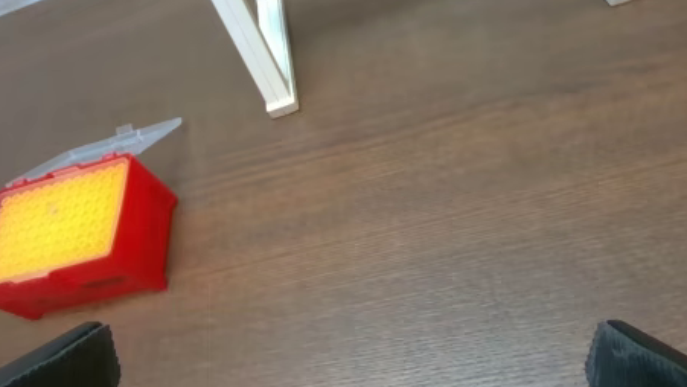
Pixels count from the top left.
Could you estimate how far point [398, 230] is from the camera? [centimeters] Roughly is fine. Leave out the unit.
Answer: 33
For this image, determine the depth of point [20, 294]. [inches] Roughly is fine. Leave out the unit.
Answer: 14
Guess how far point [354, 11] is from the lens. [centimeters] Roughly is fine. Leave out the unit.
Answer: 46
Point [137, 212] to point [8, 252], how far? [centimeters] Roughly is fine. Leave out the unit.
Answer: 9
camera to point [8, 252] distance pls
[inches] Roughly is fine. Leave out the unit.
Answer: 14
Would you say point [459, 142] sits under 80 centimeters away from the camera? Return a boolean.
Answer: True
